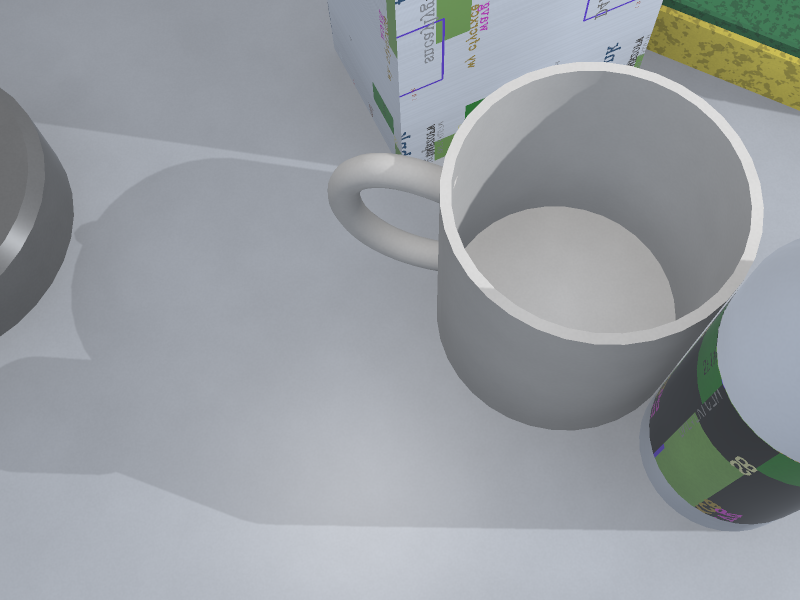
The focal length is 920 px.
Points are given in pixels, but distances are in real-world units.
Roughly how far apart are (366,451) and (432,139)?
11.2cm

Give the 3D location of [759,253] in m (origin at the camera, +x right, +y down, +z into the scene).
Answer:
(0.126, -0.016, 0.322)

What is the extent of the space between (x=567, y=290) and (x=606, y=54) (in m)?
0.087

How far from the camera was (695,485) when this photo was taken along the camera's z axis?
0.854 ft

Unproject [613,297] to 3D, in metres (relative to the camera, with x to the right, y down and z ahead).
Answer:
(0.073, -0.001, 0.313)

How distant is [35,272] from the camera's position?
309 millimetres

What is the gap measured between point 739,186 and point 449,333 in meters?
0.095

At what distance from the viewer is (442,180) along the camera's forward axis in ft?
0.794

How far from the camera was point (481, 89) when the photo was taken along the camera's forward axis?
311 mm

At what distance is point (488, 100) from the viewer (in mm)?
251

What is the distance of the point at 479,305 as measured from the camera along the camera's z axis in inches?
9.40

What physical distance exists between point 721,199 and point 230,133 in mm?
182

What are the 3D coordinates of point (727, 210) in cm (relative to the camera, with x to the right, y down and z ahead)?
(9.1, -2.5, 25.5)

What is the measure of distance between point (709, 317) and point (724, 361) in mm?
21

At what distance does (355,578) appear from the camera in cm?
28.4

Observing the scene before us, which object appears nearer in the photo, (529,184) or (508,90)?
(508,90)

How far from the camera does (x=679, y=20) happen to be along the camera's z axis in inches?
13.11

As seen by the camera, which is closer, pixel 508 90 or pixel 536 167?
pixel 508 90

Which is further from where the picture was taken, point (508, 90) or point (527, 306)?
point (527, 306)

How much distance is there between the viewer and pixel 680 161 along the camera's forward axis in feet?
0.889

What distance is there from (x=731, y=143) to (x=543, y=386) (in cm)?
8.3
